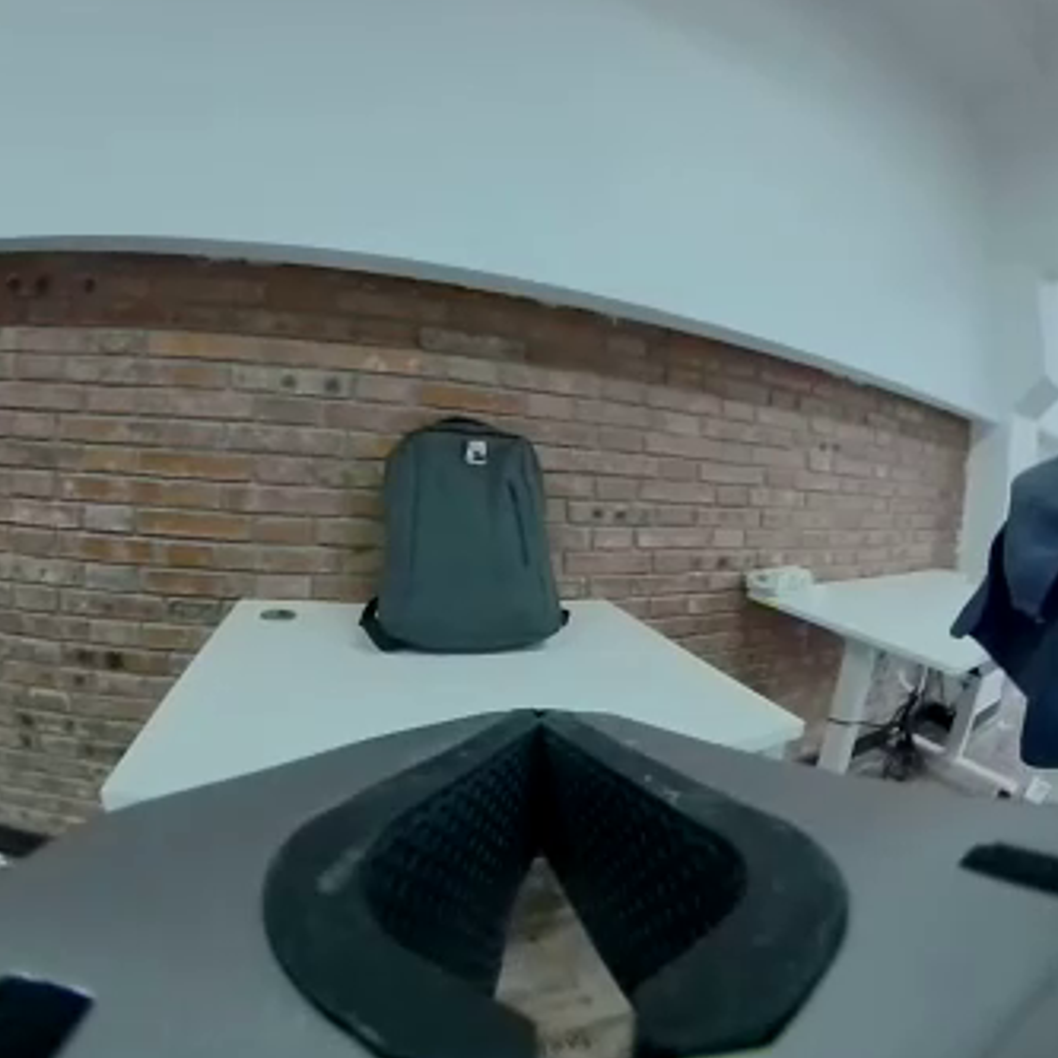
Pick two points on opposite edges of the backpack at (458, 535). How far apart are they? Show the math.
Real size ≈ 28.2 cm
Edges: (379, 535), (548, 535)
Apparent size = 548 − 379 = 169 px
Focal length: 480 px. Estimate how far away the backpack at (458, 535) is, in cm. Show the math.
Distance from the camera = focal length × real size / apparent size = 480 × 28.2 / 169 = 80.1 cm
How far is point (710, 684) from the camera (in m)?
0.656
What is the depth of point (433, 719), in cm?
53.2
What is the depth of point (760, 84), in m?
1.006
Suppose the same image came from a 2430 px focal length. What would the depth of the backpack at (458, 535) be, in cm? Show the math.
Distance from the camera = focal length × real size / apparent size = 2430 × 28.2 / 169 = 405.5 cm
